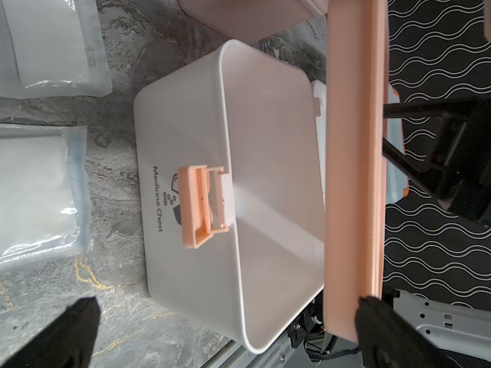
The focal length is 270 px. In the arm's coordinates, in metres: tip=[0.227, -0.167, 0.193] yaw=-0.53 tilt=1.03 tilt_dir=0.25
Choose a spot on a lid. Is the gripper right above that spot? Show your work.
Lid: at (357, 63)
Spot straight below the gripper: (50, 261)
Gap right in the picture ≈ 0.083 m
Gap up in the picture ≈ 0.114 m
Picture right, in the arm's axes = (cos(yaw), sin(yaw)) = (cos(-0.53), sin(-0.53)) = (0.863, -0.506)
Picture up, in the arm's axes = (-sin(yaw), cos(yaw)) = (0.506, 0.863)
Move = gap right · picture right + gap up · picture up = 0.083 · (0.863, -0.506) + 0.114 · (0.506, 0.863) = (0.129, 0.056) m
New position = tip + move = (0.227, -0.167) + (0.129, 0.056) = (0.356, -0.111) m
Distance to move = √(0.129² + 0.056²) = 0.141 m
Lined up (within 0.02 m)? 0.141 ≥ 0.02, so no
